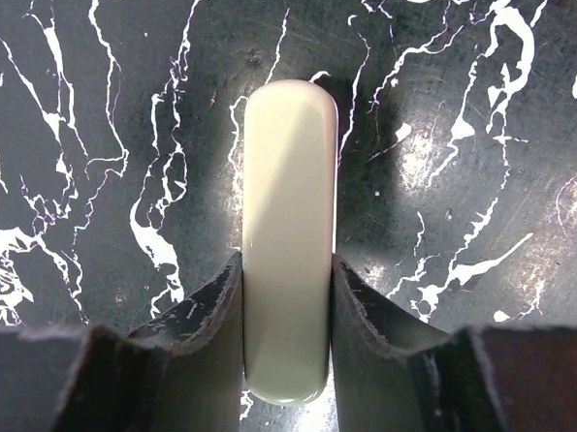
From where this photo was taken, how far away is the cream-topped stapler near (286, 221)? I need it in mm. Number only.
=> 114
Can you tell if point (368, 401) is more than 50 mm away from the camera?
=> Yes
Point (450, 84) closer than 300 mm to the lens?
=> Yes
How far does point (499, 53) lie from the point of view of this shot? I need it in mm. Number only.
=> 129
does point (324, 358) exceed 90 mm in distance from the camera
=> Yes
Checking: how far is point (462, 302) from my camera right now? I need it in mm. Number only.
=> 162
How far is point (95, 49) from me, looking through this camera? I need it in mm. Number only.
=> 154
